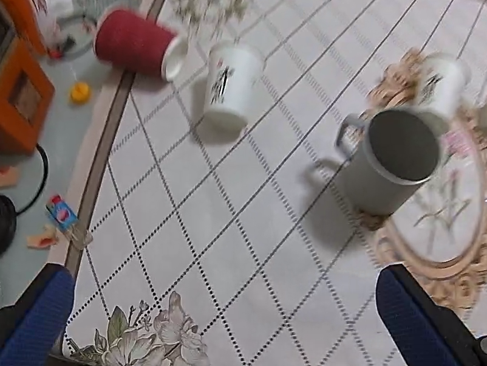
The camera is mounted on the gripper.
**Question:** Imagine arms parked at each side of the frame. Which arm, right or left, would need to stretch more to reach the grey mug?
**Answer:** left

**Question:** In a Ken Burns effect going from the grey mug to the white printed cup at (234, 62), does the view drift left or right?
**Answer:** left

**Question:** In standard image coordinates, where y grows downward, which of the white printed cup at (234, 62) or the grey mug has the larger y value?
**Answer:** the grey mug

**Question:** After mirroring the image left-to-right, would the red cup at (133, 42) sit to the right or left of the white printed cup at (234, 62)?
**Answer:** right

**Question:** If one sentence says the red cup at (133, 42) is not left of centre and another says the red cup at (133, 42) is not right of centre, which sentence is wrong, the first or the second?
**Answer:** the first

